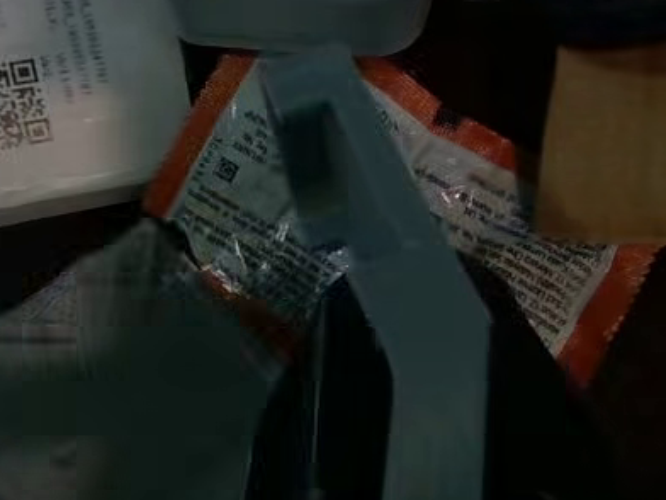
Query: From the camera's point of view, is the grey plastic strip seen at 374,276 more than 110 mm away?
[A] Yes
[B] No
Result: [B] No
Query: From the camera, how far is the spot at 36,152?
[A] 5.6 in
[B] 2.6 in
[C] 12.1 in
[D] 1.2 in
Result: [A] 5.6 in
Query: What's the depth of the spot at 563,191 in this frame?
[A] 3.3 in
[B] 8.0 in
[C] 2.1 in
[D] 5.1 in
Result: [D] 5.1 in
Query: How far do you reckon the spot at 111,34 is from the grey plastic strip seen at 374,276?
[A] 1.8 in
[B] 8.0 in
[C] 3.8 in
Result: [C] 3.8 in
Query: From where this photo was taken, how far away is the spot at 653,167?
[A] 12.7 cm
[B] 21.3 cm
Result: [A] 12.7 cm
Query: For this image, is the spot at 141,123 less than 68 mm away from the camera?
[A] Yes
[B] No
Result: [B] No
